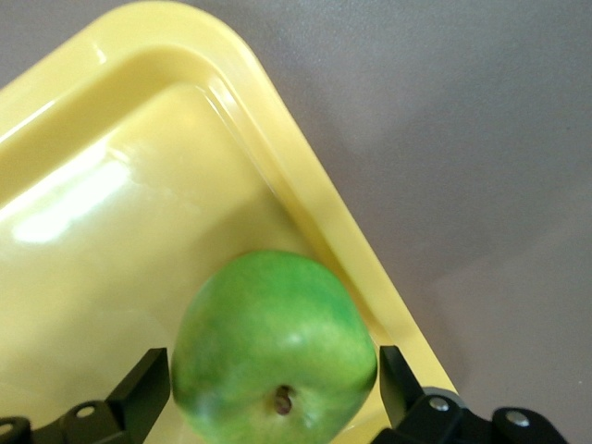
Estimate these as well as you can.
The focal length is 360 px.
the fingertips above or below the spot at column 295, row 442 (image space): above
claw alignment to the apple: right by 3 millimetres, up by 24 millimetres
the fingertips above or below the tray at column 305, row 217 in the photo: below
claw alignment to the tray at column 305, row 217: right by 14 millimetres, up by 63 millimetres
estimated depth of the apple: 119 millimetres
